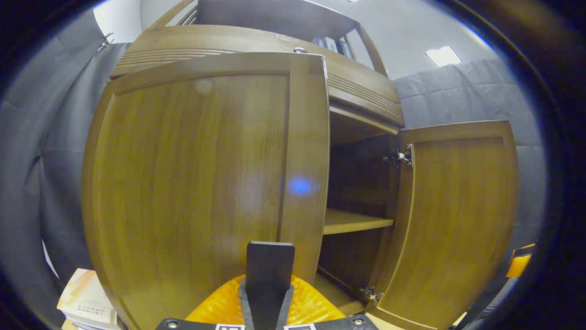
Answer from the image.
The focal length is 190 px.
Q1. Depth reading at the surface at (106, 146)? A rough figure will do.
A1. ~14 cm.

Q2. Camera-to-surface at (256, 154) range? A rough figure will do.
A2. ~15 cm.

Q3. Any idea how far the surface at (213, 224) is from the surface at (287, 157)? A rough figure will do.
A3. ~9 cm.

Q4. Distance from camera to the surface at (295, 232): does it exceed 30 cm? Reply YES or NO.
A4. NO.

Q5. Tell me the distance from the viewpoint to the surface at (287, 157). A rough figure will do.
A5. ~15 cm.

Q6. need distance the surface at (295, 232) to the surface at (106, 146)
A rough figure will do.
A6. ~23 cm.

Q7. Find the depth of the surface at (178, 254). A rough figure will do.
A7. ~13 cm.

